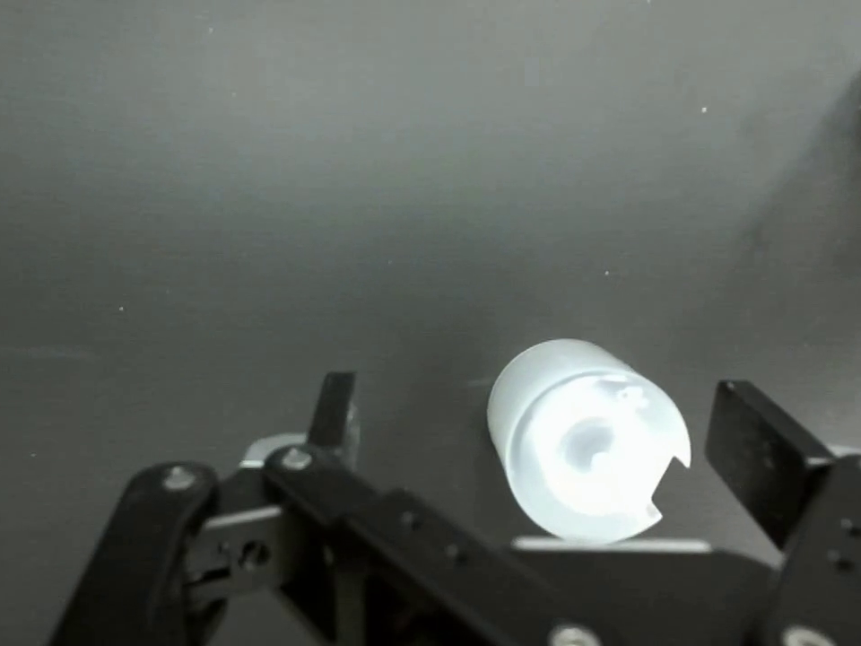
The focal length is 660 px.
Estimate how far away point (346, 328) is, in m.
0.254
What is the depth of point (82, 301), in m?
0.251
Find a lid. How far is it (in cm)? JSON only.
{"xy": [557, 393], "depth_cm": 21.2}
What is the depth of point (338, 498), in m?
0.100
